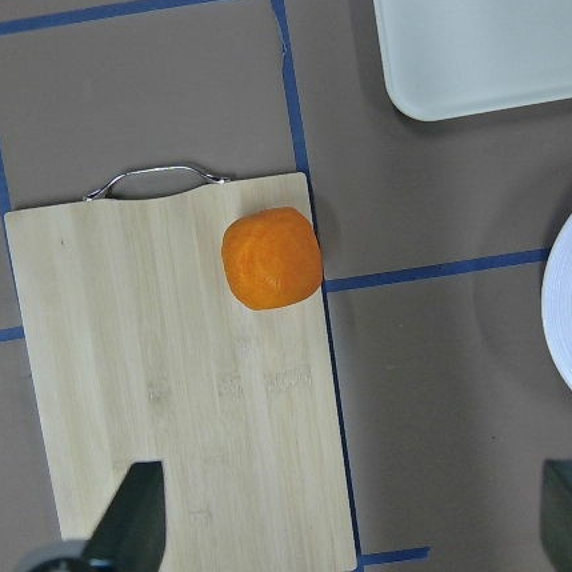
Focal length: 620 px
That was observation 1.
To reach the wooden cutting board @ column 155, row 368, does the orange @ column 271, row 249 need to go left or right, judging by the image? left
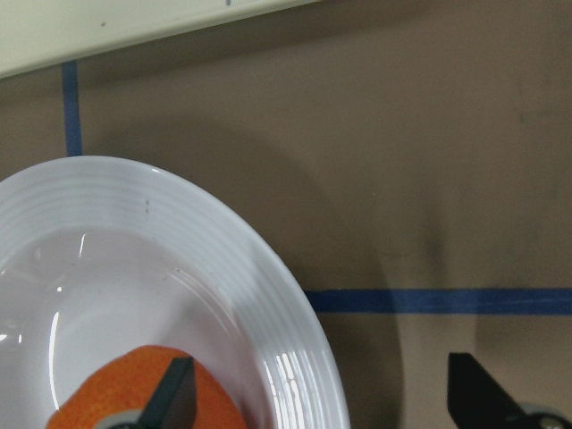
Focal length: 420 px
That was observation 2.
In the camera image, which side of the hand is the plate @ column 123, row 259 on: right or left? left
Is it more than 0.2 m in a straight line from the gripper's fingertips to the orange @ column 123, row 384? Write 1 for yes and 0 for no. 0
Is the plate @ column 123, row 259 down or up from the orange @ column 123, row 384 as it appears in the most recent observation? up
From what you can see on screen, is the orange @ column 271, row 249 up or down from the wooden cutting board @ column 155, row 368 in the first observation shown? up
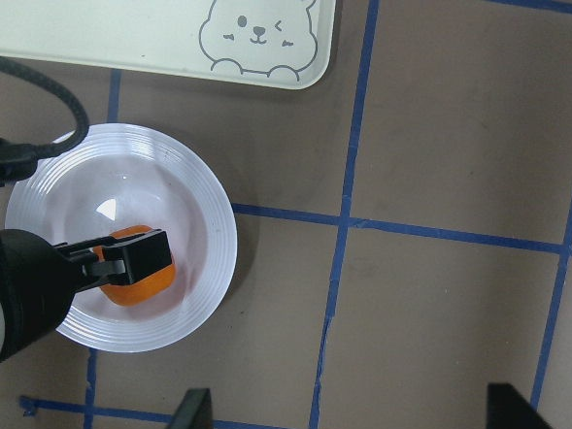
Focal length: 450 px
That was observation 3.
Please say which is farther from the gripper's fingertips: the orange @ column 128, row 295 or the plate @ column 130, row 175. plate
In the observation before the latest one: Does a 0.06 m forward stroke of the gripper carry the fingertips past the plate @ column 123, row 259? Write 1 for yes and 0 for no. 1
